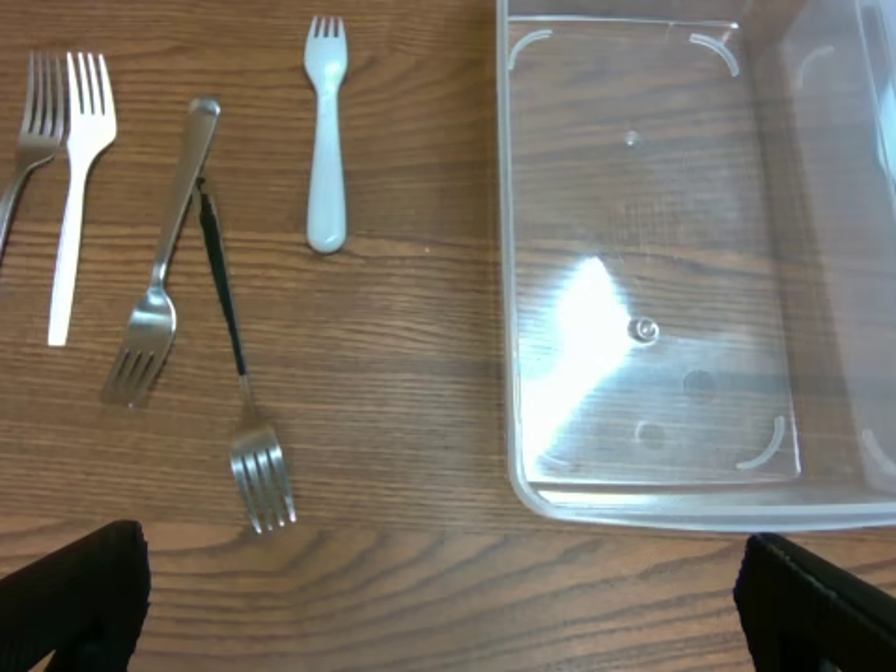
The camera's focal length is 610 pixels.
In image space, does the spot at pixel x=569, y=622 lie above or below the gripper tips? below
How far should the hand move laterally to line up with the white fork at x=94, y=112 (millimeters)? 208 mm left
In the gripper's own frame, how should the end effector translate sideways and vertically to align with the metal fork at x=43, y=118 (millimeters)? 237 mm left, then 33 mm up
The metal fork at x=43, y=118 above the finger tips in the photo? yes
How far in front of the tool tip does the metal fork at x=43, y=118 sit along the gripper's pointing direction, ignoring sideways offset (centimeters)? 30.3 cm
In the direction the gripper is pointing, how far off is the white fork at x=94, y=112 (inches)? 12.1 in
